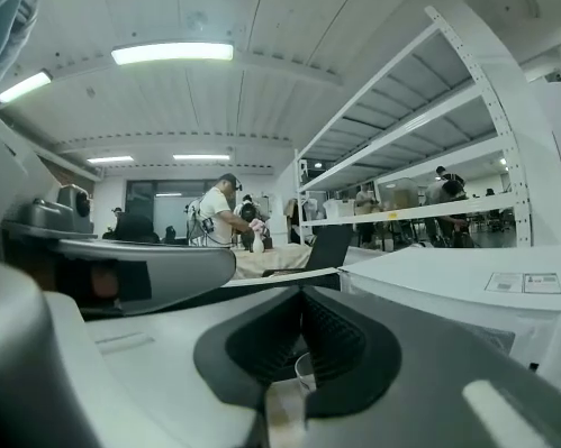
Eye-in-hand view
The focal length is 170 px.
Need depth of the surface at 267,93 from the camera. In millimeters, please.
2012 mm.
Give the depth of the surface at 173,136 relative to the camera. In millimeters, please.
Approximately 2859 mm.
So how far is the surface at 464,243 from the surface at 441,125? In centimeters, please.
approx 180.7 cm
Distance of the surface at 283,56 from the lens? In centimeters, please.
Around 137.3 cm.
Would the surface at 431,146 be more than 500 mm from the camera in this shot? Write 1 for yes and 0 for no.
1
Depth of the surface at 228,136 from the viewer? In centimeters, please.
Estimated at 315.0 cm.
